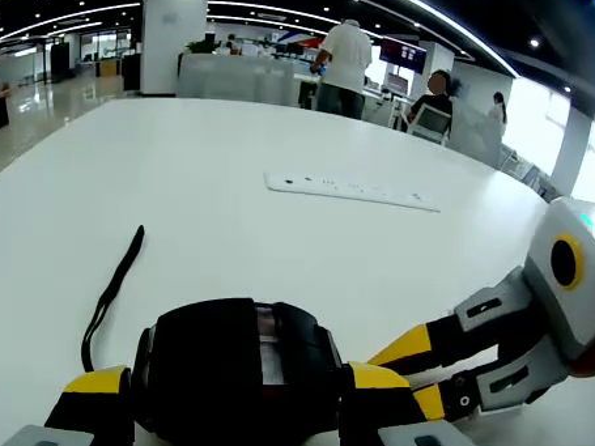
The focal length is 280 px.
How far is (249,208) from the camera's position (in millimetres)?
297

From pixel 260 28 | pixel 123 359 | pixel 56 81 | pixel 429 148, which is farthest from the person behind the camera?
pixel 260 28

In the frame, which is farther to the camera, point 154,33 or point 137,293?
point 154,33

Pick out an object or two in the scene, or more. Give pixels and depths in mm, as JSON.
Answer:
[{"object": "wide white counter", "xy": [238, 190], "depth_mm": 326}, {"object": "white pillar", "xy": [174, 18], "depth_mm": 3576}]

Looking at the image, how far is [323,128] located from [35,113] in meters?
4.464

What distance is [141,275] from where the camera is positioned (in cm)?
18.7

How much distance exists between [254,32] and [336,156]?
247.20 inches

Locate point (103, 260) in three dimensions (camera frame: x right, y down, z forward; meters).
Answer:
(-0.157, 0.031, 0.186)

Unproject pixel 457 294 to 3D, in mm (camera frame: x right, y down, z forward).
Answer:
(177, 74, 258)

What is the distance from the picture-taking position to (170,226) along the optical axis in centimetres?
24.2

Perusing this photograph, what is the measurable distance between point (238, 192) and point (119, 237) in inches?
5.86

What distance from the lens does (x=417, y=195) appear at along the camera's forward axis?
0.457m

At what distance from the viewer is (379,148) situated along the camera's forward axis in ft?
2.134

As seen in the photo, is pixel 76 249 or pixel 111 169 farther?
pixel 111 169

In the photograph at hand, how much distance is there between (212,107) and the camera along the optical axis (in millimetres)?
671

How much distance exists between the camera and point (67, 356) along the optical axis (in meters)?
0.113

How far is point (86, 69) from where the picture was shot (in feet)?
12.323

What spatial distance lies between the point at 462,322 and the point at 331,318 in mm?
98
